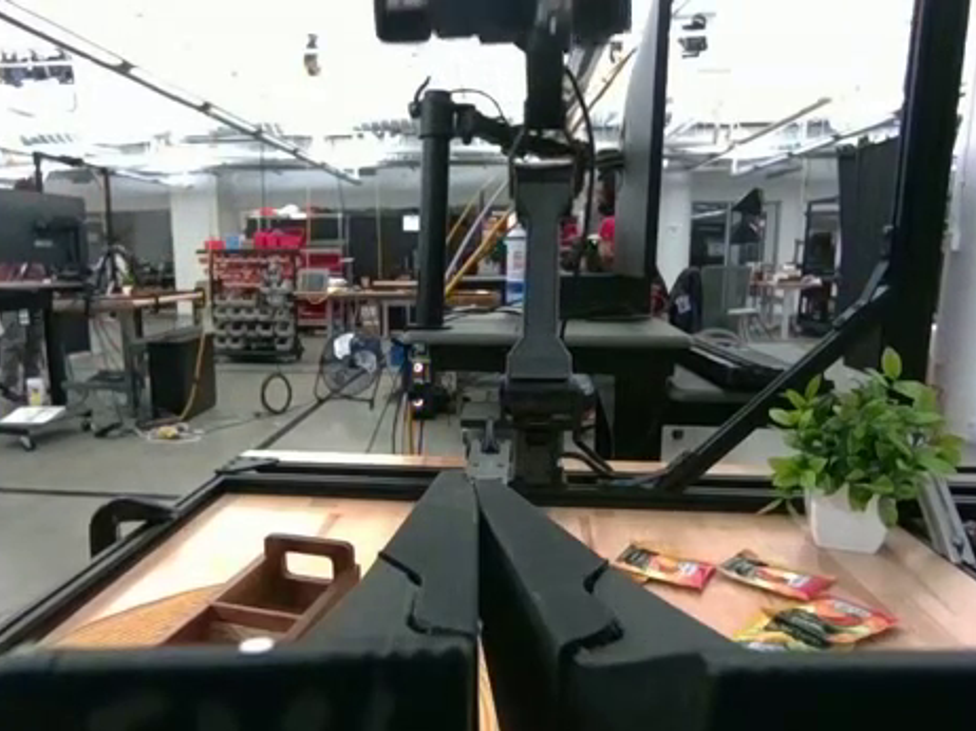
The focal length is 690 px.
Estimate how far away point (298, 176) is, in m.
4.742
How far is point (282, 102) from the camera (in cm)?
453.7
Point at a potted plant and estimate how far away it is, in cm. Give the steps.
Position in the image: (869, 440)
Endpoints: (805, 498), (920, 382)
Span in the image = sqrt((920 - 805)**2 + (498 - 382)**2) = 163 px
Actual span ~ 13.7 cm
Depth = focal length * actual span / span in the image = 690 * 13.7 / 163 = 58.0 cm
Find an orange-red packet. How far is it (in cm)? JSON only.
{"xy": [789, 582], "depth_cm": 55.7}
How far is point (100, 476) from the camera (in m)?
3.038
